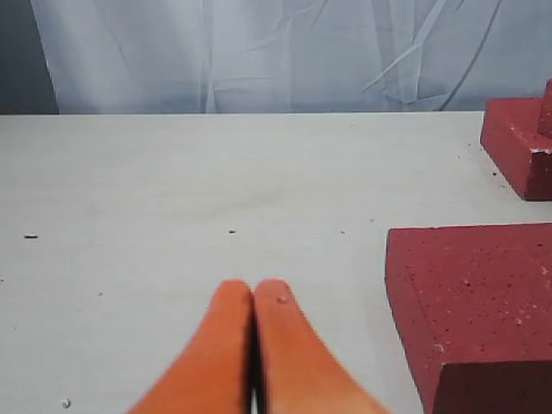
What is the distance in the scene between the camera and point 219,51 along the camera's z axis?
2.186ft

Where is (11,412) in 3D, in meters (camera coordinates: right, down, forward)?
(-0.151, 0.116, 0.328)

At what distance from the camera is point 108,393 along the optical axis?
339 millimetres

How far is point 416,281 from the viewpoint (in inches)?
13.55

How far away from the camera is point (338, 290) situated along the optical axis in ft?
1.36

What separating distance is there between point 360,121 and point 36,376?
445mm

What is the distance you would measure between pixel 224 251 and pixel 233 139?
0.663 feet

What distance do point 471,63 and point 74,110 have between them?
0.49 m

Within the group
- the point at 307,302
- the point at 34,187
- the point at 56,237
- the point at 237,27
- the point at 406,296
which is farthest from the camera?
the point at 237,27

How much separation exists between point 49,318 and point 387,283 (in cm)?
23.4

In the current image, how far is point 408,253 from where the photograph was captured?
0.37 m

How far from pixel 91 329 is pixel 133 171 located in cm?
21.8

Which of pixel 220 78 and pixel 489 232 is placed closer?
pixel 489 232

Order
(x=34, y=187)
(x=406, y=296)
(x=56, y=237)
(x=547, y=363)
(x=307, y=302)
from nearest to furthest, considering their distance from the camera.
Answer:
1. (x=547, y=363)
2. (x=406, y=296)
3. (x=307, y=302)
4. (x=56, y=237)
5. (x=34, y=187)

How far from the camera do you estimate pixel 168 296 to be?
40.9 cm

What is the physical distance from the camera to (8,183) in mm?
546

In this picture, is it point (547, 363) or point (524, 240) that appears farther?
point (524, 240)

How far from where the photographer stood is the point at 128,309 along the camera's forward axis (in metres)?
0.40

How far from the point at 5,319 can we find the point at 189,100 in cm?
38.3

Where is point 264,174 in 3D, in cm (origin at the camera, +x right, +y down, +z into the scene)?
(-1.1, -3.2, 55.9)

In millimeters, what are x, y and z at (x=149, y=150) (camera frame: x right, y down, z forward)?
(-136, -61, 604)

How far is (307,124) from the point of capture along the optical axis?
25.89 inches

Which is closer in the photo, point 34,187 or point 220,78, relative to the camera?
point 34,187
